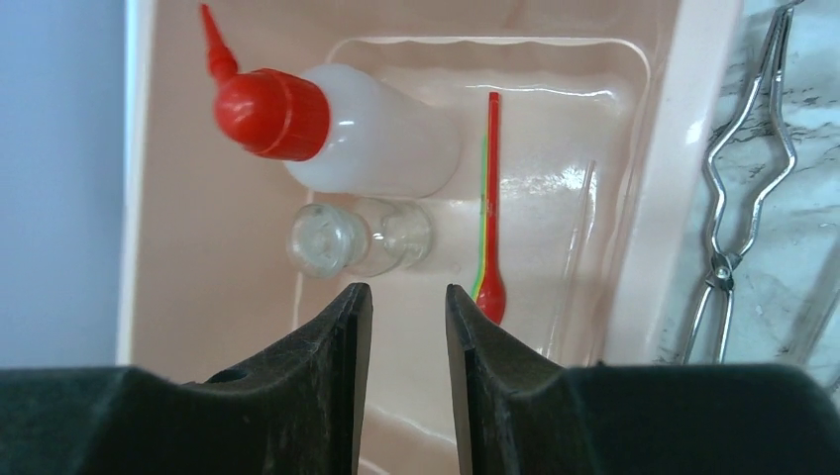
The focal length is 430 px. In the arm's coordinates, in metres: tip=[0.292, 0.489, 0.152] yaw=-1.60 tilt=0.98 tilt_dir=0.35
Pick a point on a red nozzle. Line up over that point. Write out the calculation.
Red nozzle: at (269, 108)
Going straight down, the gripper lands at: (515, 271)
Gap right in the image ≈ -0.042 m
Gap up in the image ≈ 0.066 m
Image right, in the arm's axes = (cos(yaw), sin(yaw)) = (cos(-1.60), sin(-1.60)) = (-0.029, -1.000)
Image up, in the arm's axes = (-sin(yaw), cos(yaw)) = (1.000, -0.029)
Move = gap right × image right + gap up × image up = -0.042 × (-0.029, -1.000) + 0.066 × (1.000, -0.029) = (0.067, 0.040) m
New position = tip + move = (0.292, 0.489) + (0.067, 0.040) = (0.359, 0.529) m
Distance to move = √(0.067² + 0.040²) = 0.078 m
Lined up before the move (within 0.02 m)? 0.078 ≥ 0.02, so no
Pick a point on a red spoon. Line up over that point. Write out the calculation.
Red spoon: at (491, 299)
Going straight down, the gripper lands at: (515, 271)
Gap right in the image ≈ -0.012 m
Gap up in the image ≈ -0.017 m
Image right, in the arm's axes = (cos(yaw), sin(yaw)) = (cos(-1.60), sin(-1.60)) = (-0.029, -1.000)
Image up, in the arm's axes = (-sin(yaw), cos(yaw)) = (1.000, -0.029)
Move = gap right × image right + gap up × image up = -0.012 × (-0.029, -1.000) + (-0.017) × (1.000, -0.029) = (-0.017, 0.012) m
New position = tip + move = (0.292, 0.489) + (-0.017, 0.012) = (0.275, 0.501) m
Distance to move = √((-0.017)² + 0.012²) = 0.021 m
Lined up before the move (within 0.02 m)? 0.021 ≥ 0.02, so no
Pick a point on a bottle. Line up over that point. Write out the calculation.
Bottle: at (360, 141)
Going straight down, the gripper lands at: (515, 271)
Gap right in the image ≈ -0.034 m
Gap up in the image ≈ 0.061 m
Image right, in the arm's axes = (cos(yaw), sin(yaw)) = (cos(-1.60), sin(-1.60)) = (-0.029, -1.000)
Image up, in the arm's axes = (-sin(yaw), cos(yaw)) = (1.000, -0.029)
Move = gap right × image right + gap up × image up = -0.034 × (-0.029, -1.000) + 0.061 × (1.000, -0.029) = (0.062, 0.032) m
New position = tip + move = (0.292, 0.489) + (0.062, 0.032) = (0.354, 0.521) m
Distance to move = √(0.062² + 0.032²) = 0.070 m
Lined up before the move (within 0.02 m)? 0.070 ≥ 0.02, so no
